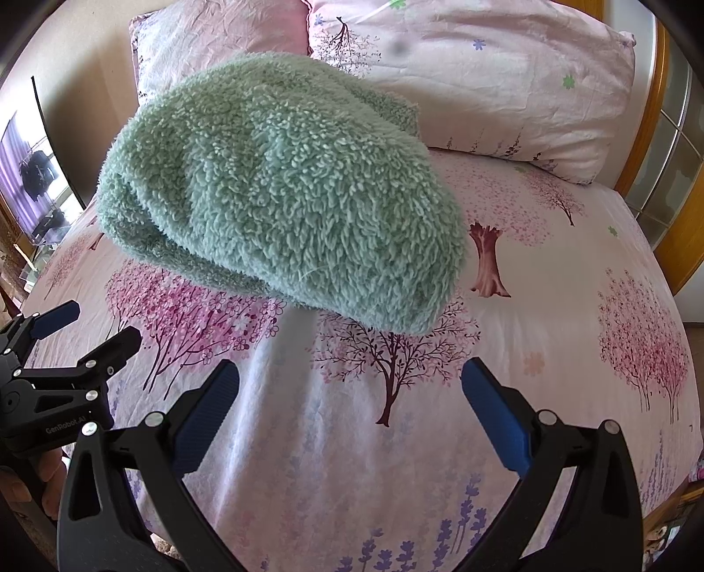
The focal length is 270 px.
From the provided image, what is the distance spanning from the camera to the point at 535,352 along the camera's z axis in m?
0.176

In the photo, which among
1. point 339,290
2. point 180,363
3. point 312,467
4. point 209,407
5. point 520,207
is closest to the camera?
point 209,407

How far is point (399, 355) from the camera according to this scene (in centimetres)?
18.4

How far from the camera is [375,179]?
92 mm

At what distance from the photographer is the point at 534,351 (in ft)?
0.578

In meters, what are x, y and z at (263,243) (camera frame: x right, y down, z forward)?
(-0.033, -0.017, 0.100)

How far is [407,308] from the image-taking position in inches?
4.36

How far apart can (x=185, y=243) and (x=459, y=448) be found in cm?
19.6

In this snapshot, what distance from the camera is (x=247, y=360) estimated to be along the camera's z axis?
0.607 feet

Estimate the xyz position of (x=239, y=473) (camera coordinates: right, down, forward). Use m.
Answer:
(-0.072, 0.120, 0.134)

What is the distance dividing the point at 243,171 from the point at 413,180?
0.213 feet

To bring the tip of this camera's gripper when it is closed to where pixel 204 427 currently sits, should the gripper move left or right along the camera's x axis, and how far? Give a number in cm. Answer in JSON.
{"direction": "left", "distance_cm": 4.9}

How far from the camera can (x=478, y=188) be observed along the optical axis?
0.299m

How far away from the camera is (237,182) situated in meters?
0.092

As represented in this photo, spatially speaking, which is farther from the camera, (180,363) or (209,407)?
(180,363)

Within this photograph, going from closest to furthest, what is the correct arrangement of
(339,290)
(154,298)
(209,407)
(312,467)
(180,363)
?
(209,407) → (339,290) → (312,467) → (180,363) → (154,298)

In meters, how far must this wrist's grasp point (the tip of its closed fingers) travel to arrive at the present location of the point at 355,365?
0.054

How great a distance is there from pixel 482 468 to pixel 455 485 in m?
0.021

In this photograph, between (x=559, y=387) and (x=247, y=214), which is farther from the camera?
(x=559, y=387)

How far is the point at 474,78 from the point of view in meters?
0.233

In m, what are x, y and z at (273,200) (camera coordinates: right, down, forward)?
(-0.028, -0.033, 0.094)

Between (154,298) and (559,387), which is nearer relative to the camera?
(559,387)

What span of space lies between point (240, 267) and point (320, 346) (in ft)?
0.316

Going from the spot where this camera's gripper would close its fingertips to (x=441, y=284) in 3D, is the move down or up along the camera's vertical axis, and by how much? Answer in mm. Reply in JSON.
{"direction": "up", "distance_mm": 38}

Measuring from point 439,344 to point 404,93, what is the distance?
1.041 ft

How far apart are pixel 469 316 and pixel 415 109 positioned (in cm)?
15.8

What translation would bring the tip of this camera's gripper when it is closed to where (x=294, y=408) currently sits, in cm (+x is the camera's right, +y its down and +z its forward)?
(-3.8, 4.3, 3.4)
